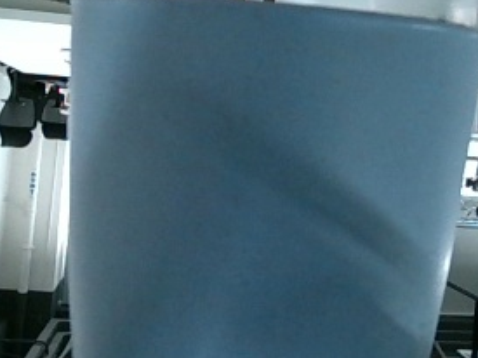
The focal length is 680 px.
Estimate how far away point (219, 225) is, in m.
0.100
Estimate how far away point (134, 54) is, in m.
0.098
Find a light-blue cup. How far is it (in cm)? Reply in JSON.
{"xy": [268, 157], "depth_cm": 9.7}
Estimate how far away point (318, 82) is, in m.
0.096
